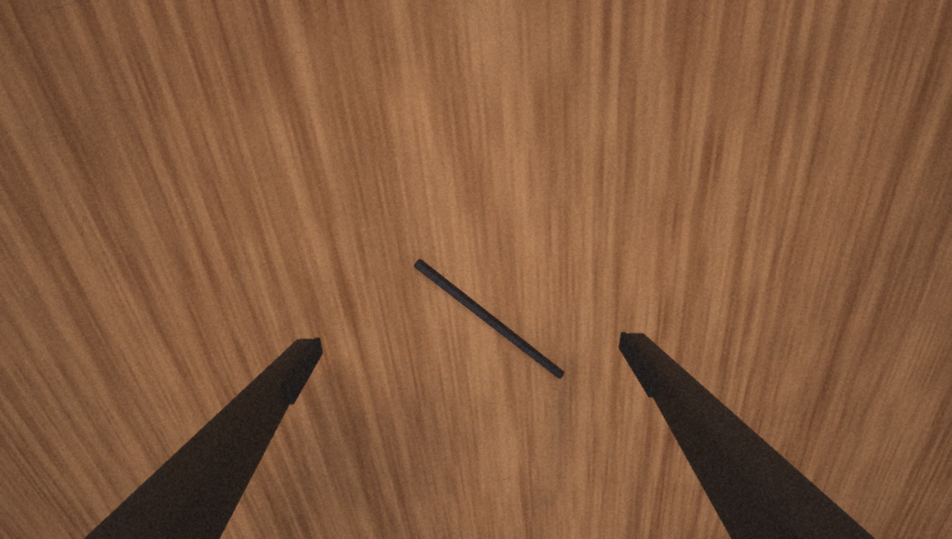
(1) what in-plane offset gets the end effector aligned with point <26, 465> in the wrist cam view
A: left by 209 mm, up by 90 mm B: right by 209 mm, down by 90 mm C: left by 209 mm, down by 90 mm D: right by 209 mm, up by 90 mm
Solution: C
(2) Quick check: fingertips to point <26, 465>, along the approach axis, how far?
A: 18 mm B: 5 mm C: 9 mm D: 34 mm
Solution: D
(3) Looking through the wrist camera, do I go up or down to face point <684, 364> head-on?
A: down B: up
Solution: A
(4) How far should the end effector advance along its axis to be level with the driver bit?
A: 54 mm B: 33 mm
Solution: B
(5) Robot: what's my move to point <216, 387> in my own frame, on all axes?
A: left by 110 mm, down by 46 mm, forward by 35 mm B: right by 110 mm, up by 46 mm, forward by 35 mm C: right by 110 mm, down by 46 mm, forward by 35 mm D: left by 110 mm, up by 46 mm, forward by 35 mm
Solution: A
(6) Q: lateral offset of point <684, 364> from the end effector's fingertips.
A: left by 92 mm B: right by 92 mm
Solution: B
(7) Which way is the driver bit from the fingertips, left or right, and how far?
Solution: Right by 7 mm.
